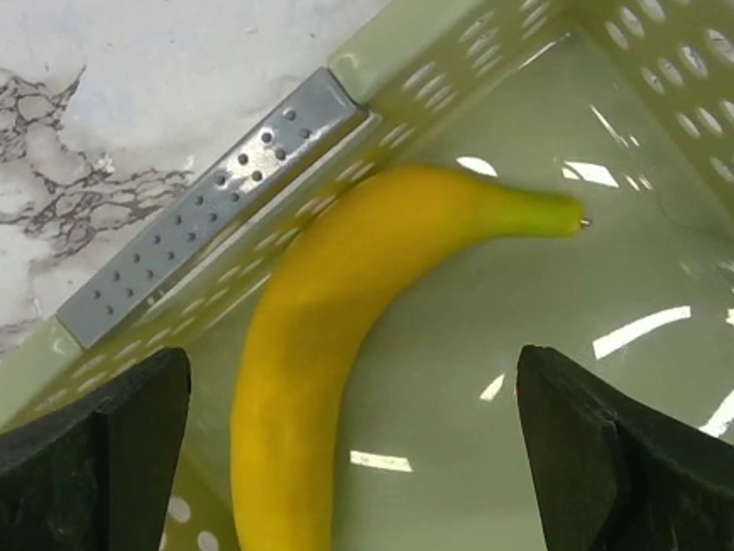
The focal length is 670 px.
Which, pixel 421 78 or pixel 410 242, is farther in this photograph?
pixel 410 242

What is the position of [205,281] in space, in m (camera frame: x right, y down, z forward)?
(-0.041, 0.002, 0.171)

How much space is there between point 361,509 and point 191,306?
9.6 cm

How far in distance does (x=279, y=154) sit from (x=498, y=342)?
109 millimetres

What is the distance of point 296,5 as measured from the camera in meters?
0.203

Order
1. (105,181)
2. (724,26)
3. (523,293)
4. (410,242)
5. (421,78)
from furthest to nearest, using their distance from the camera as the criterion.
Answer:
(105,181)
(523,293)
(410,242)
(421,78)
(724,26)

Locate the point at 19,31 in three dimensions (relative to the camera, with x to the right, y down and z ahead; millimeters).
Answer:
(-115, -81, 221)

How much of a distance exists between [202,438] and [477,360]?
10.0cm

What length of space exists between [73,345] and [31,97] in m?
0.121

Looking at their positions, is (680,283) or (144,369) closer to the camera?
(144,369)

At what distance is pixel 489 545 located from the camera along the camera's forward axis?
8.79 inches

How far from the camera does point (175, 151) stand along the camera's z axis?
219mm

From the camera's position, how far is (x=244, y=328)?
0.734 feet

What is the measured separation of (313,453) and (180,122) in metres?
0.114

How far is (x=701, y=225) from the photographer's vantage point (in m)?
0.192

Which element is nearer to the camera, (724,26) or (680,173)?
(724,26)

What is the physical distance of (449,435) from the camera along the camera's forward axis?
0.716 feet

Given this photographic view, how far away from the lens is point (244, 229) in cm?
15.6

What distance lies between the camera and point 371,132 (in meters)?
0.150

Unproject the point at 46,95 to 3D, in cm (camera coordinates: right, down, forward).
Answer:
(-10.7, -6.0, 22.4)

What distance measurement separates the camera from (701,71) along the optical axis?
0.457 ft

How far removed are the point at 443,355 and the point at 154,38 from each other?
0.137m

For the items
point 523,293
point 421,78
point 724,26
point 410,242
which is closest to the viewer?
point 724,26
